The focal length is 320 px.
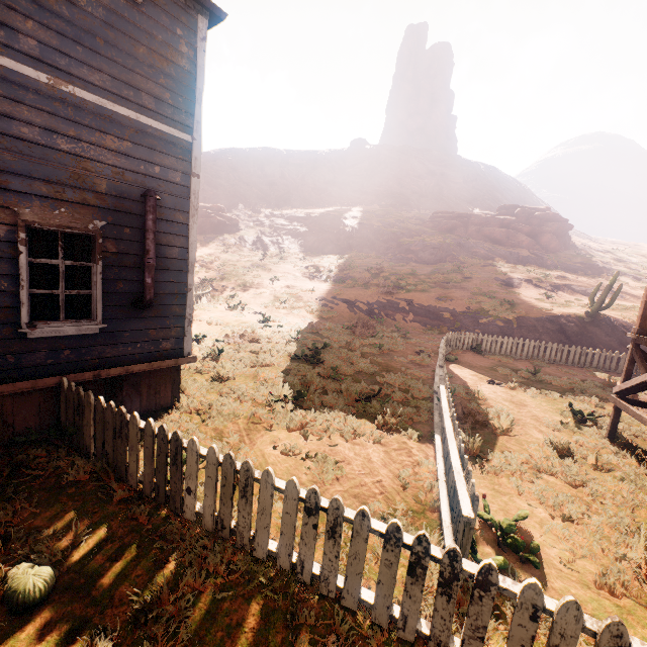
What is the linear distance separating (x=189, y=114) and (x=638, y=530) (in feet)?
30.3

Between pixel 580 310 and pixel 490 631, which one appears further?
pixel 580 310

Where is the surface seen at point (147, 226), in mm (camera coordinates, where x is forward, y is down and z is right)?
(4996, -1491, -2724)

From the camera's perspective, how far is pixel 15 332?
439 cm

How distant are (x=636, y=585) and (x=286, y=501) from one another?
13.3 ft

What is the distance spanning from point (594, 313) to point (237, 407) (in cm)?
1940

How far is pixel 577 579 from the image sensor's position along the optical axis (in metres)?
3.63

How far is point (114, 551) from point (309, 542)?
207cm

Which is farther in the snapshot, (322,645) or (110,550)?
(110,550)

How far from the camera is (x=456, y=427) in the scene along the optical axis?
479cm

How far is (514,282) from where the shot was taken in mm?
26266

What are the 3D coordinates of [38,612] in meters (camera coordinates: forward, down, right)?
(2.77, 2.47, -2.44)

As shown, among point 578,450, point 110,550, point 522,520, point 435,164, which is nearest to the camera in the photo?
point 110,550

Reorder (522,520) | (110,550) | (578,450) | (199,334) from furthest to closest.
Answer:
(199,334), (578,450), (522,520), (110,550)

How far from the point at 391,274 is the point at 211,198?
39.2 m

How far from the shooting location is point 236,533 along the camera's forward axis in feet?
11.6

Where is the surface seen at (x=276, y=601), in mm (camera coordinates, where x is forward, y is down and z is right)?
(2975, 2552, -432)

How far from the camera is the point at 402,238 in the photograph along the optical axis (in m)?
41.2

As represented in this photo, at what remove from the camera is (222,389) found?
7836 millimetres

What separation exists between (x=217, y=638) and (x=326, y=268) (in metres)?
29.9

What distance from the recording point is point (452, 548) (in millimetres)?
2520

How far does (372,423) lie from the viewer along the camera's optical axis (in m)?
6.84

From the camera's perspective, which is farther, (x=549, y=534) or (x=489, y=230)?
(x=489, y=230)
